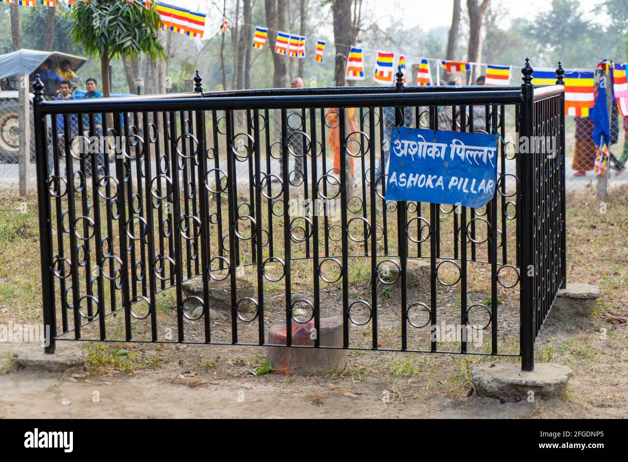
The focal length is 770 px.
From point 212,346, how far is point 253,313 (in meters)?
0.95

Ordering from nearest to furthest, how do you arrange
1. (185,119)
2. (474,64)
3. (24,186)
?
(185,119)
(24,186)
(474,64)

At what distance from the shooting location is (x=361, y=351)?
5102mm

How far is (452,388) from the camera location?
4203 mm

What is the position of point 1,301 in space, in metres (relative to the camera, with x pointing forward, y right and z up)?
(5.91, -2.41, -0.55)

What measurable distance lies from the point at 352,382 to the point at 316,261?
31.1 inches

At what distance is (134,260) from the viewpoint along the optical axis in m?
4.73

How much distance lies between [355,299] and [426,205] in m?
4.97

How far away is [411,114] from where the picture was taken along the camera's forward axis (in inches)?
514

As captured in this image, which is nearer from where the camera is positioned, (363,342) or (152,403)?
(152,403)

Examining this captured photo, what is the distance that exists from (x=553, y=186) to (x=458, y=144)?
1.44 metres

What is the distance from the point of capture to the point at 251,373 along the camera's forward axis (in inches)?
180

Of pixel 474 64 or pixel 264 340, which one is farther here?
pixel 474 64

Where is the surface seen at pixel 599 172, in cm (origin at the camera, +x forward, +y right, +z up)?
(1118, 416, 86)

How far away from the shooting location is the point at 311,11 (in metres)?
46.5

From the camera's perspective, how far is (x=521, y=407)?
12.6ft

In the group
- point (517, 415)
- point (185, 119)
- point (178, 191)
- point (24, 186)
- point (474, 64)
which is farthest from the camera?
point (474, 64)

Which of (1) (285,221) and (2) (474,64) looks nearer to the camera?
(1) (285,221)

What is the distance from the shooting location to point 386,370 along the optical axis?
465 centimetres

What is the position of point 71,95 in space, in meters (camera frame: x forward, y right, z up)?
(13.70, -4.33, 2.41)

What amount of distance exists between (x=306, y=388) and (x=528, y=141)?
1789 mm

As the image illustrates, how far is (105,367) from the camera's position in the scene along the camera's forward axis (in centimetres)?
449

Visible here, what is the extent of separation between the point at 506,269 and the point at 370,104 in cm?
358
